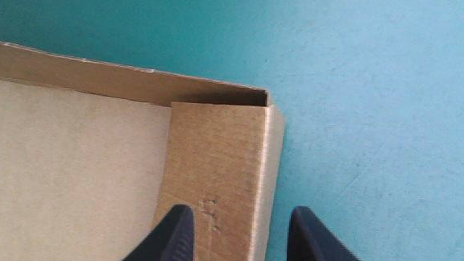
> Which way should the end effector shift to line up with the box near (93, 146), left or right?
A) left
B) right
A)
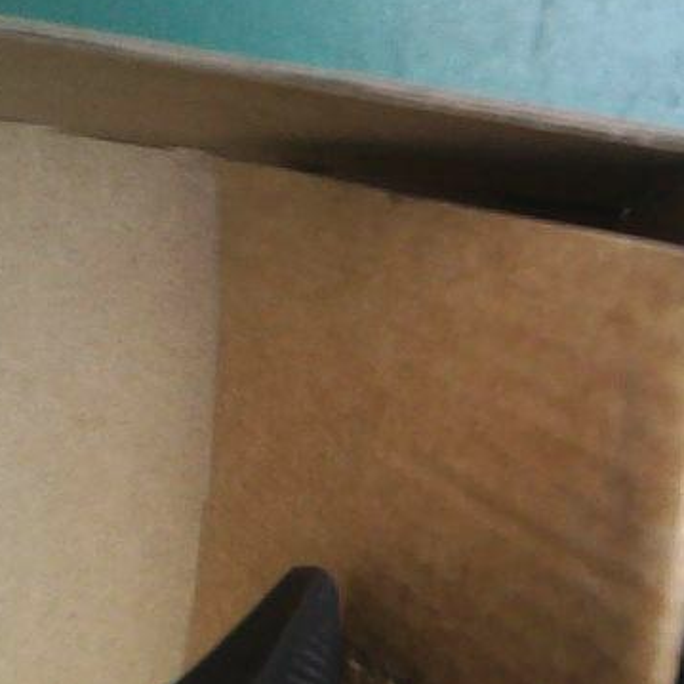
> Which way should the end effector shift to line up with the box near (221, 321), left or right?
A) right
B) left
B)
